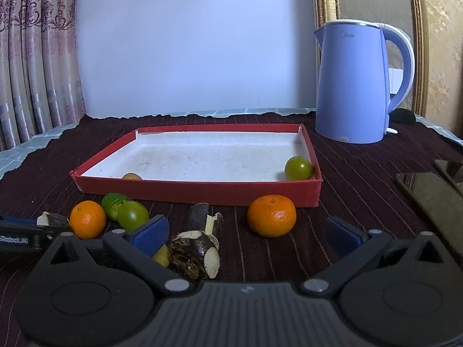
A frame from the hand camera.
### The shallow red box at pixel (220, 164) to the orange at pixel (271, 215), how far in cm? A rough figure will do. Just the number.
16

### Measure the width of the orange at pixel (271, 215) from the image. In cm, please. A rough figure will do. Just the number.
4

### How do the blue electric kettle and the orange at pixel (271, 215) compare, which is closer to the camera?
orange

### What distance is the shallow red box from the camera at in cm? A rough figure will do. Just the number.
34

